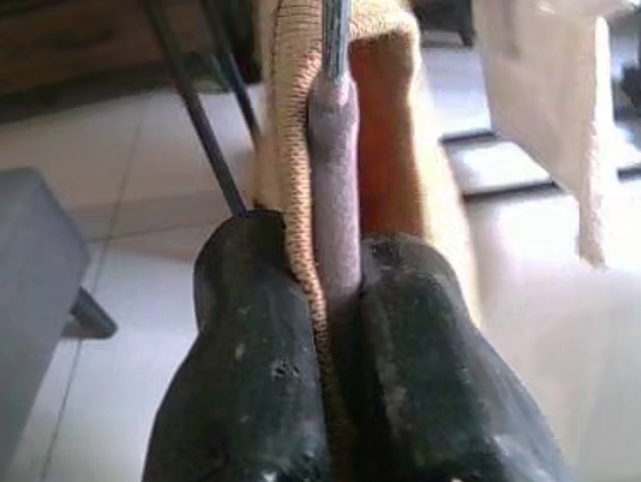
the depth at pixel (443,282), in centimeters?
7.4
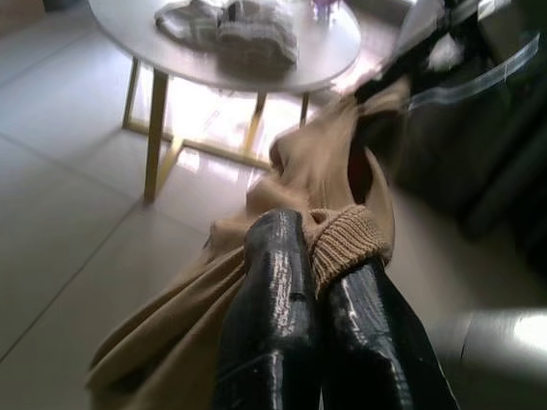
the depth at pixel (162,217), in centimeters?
96.2
